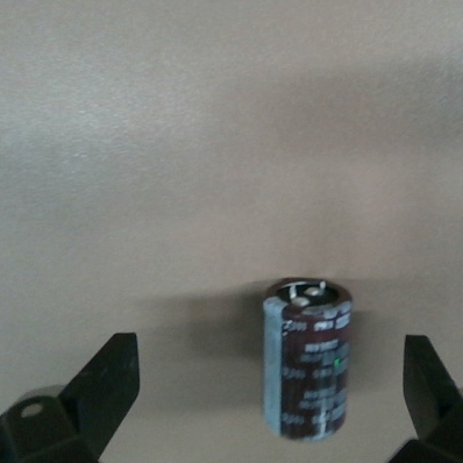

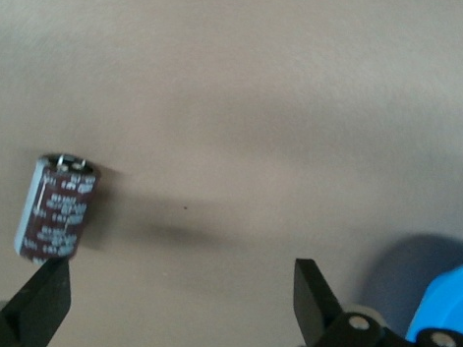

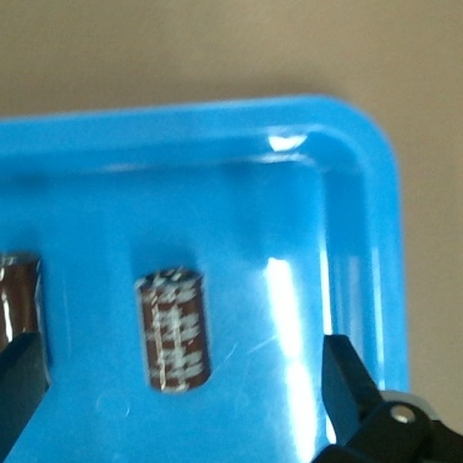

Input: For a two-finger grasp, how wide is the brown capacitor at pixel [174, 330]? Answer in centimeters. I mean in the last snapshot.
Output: 2.7 cm.
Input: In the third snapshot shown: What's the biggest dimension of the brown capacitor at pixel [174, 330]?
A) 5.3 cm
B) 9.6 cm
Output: A)
